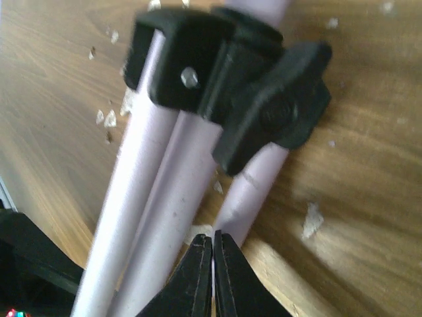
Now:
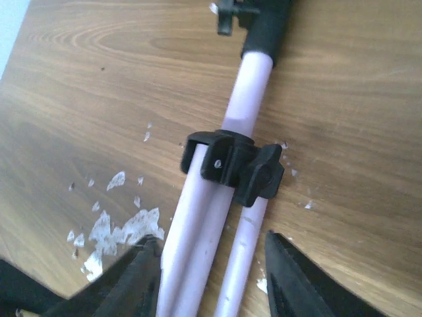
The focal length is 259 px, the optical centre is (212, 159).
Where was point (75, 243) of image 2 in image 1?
[106, 124]
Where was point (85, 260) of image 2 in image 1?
[120, 143]
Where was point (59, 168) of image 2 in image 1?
[74, 36]
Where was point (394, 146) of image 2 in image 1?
out of view
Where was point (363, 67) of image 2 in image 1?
out of view
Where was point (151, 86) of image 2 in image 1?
out of view
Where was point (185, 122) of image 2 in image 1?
out of view
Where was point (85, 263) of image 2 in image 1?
[120, 147]
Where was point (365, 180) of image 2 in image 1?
out of view
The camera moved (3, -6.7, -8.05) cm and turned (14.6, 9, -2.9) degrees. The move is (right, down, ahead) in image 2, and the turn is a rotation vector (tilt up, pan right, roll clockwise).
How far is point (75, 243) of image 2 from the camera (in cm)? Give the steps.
Match in image 1: (106, 124)
Lens distortion: small
Corrected for the turn = (106, 124) rotated by (-14.6, -9, 2.9) degrees = (56, 183)
Shift in y = 183 - 243 = -60 px
Pixels from centre = 183 - 159 = 24 px
Depth = (focal length * move down - pixels from centre * move ahead) / shift = (259 * (-6.7) - 24 * (-8.05)) / (-60) = (-1735.3 - (-193.2)) / (-60) = -1542.1 / (-60) = 25.7 cm
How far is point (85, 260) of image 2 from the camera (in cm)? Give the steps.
Match in image 1: (120, 143)
Lens distortion: small
Corrected for the turn = (120, 143) rotated by (-14.6, -9, 2.9) degrees = (68, 205)
Shift in y = 205 - 260 = -55 px
Pixels from centre = 205 - 159 = 46 px
Depth = (focal length * move down - pixels from centre * move ahead) / shift = (259 * (-6.7) - 46 * (-8.05)) / (-55) = (-1735.3 - (-370.3)) / (-55) = -1365 / (-55) = 24.8 cm
